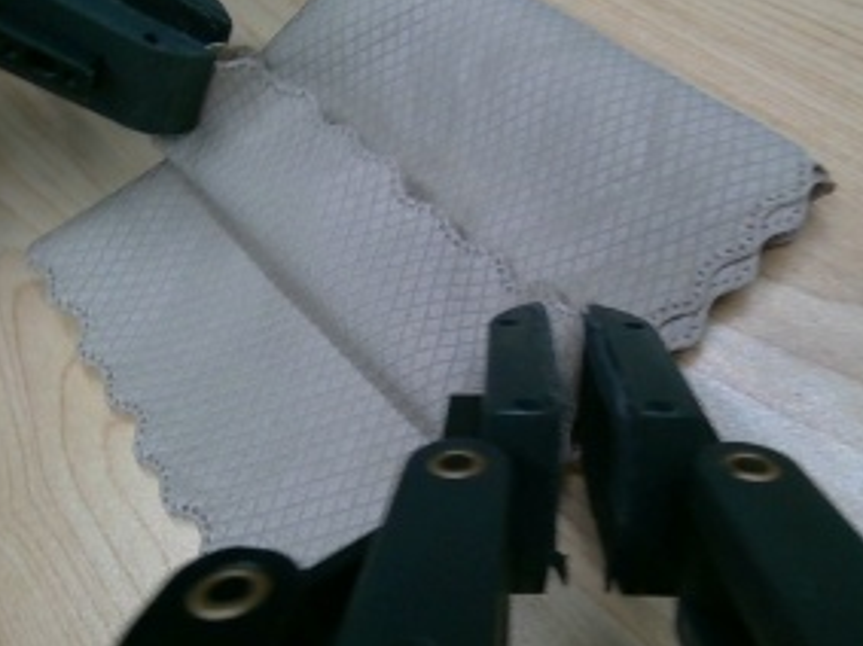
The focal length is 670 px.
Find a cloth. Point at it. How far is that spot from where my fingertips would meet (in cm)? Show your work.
Where the fingertips would meet: at (563, 379), depth ~ 11.2 cm
Cloth: at (443, 166), depth ~ 14.0 cm
Forward = object depth - fingertip depth = 14.0 - 11.2 = 2.8 cm
Right of the fingertips ~ -2.3 cm
Down from the fingertips ~ -4.4 cm
Straight-line distance = sqrt(forward**2 + right**2 + down**2) = sqrt(2.8**2 + (-2.3)**2 + (-4.4)**2) = 5.7 cm
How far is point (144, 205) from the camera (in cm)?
15.6
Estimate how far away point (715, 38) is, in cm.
15.3
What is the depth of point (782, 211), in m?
0.11
